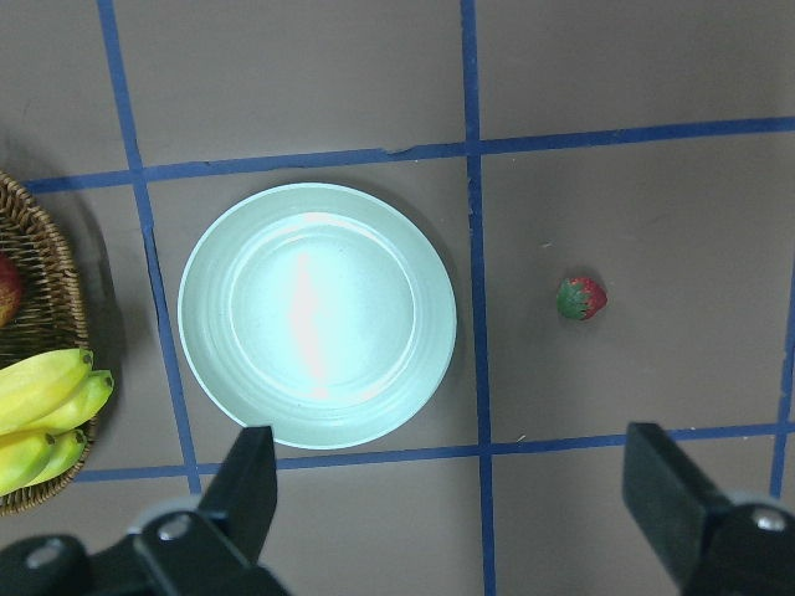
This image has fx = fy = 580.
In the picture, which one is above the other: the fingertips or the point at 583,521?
the fingertips
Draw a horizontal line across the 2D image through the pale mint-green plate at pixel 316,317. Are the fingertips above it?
no
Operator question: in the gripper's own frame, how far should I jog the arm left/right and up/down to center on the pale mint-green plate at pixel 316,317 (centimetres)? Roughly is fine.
9 left / 3 down
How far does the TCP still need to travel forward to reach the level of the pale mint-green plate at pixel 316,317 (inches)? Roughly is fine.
11
